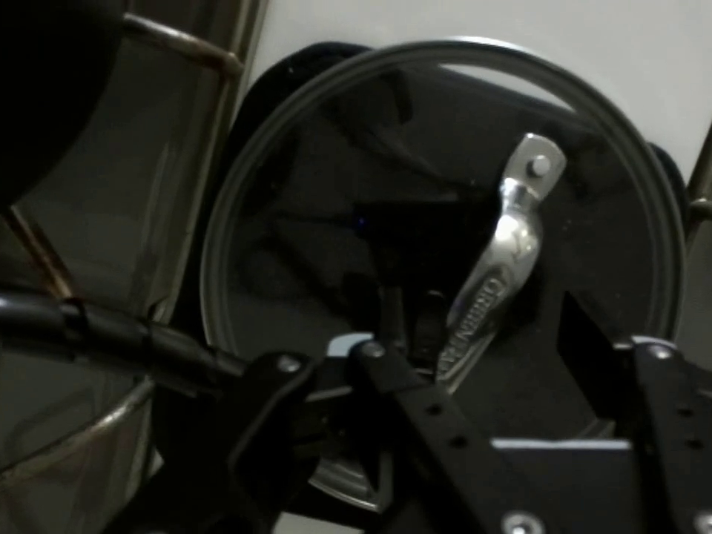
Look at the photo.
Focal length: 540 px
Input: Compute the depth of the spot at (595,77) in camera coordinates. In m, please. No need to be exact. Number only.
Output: 0.19
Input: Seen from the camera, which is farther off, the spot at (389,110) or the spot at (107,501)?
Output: spot at (107,501)
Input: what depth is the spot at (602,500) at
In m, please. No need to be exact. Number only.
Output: 0.08
